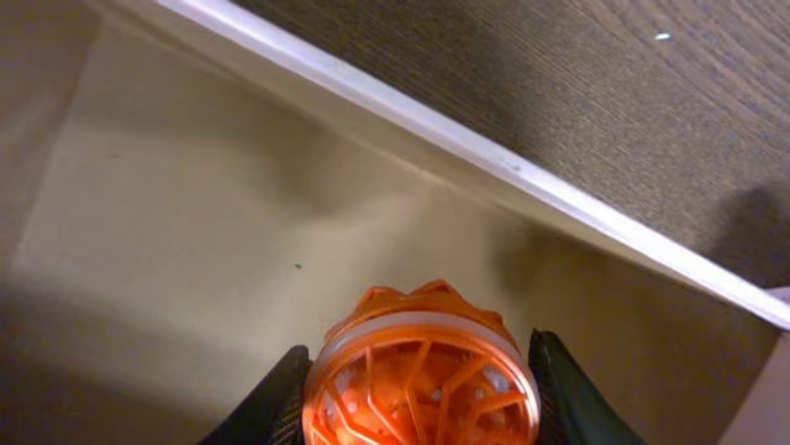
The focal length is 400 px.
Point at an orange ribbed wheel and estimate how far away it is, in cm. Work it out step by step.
Location: (421, 376)
Opposite edges: (315, 362), (525, 362)
Span in the image = 525 - 315 = 210 px
Real span ≈ 4.2 cm
Distance from the camera = focal length × real span / span in the image = 400 × 4.2 / 210 = 8.0 cm
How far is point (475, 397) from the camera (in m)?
0.075
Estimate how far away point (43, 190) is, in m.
0.142
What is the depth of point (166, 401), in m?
0.159
